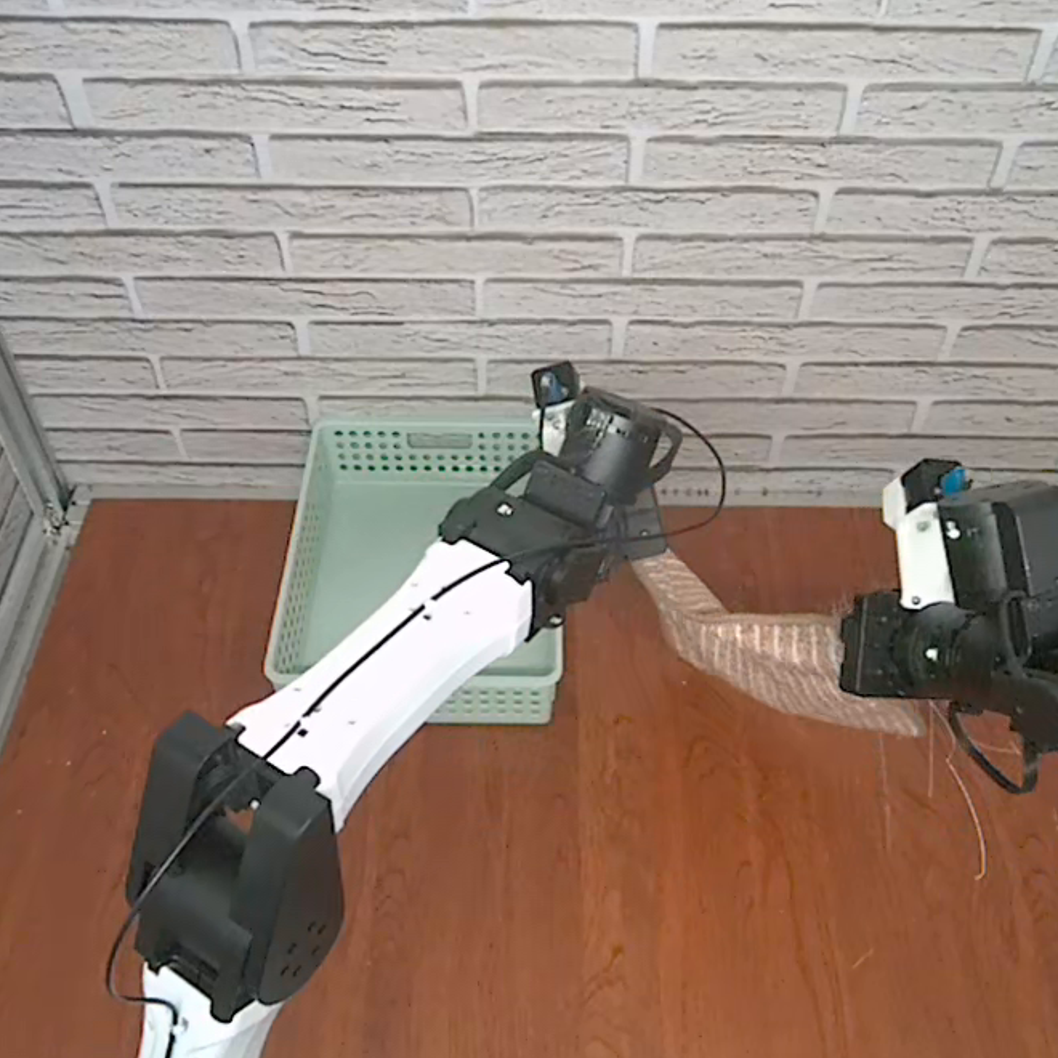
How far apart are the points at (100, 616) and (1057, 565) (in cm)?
88.7
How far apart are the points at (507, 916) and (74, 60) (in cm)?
76.0
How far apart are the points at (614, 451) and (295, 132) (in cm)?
46.1
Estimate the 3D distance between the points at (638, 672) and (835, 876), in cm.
25.9
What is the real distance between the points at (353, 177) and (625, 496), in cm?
44.8
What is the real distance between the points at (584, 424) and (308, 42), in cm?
43.7
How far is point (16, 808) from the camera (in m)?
1.001
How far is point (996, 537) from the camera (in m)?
0.600
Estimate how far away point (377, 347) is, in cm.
113.1
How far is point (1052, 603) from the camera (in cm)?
59.0
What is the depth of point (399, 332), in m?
1.113
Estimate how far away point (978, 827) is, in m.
0.991
